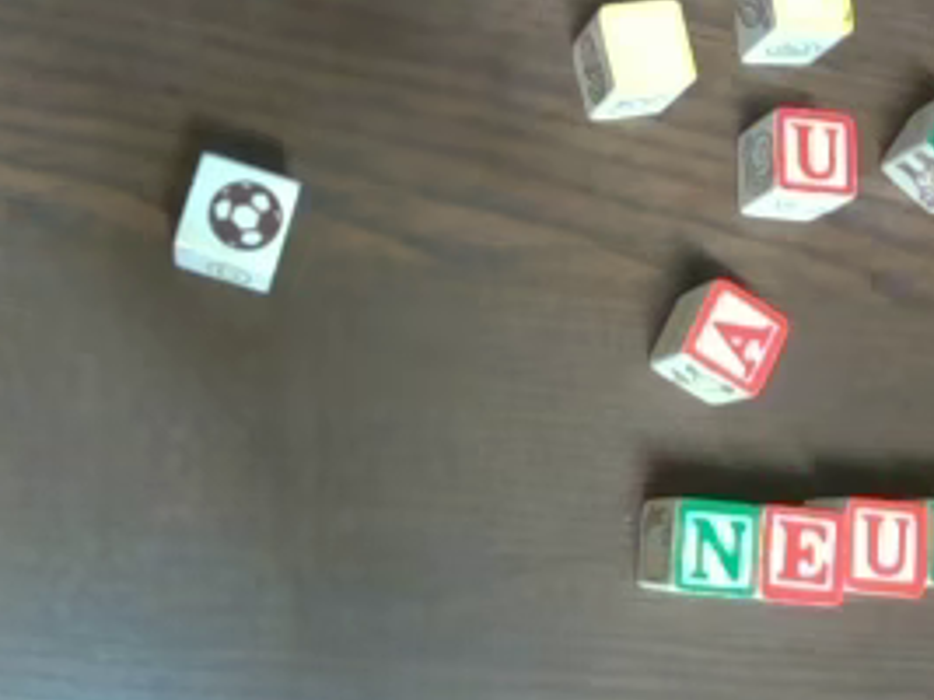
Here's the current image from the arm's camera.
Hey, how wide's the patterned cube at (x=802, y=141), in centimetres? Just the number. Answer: 3.9
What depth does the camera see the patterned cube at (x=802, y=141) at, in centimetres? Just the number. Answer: 38.7
